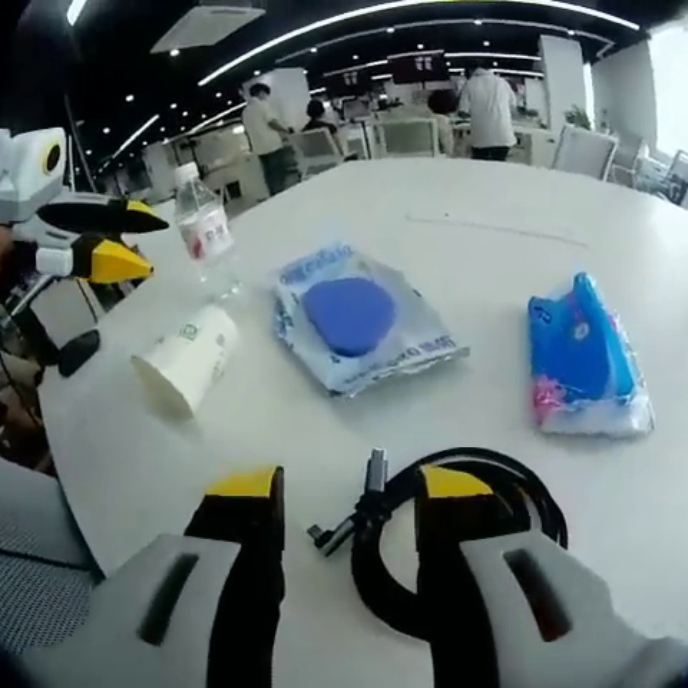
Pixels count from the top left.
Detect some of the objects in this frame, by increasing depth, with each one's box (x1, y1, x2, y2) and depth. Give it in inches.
1. coiled black cable: [310, 447, 568, 639], 5.3 in
2. white blue plastic package: [527, 272, 655, 437], 6.1 in
3. white paper cup: [132, 305, 239, 417], 7.7 in
4. white blue plastic package: [275, 242, 470, 397], 8.9 in
5. purple rounded object: [302, 278, 396, 357], 10.3 in
6. clear plastic bottle: [175, 163, 241, 301], 11.5 in
7. gray mesh chair: [376, 119, 439, 158], 73.6 in
8. gray mesh chair: [292, 128, 344, 179], 98.5 in

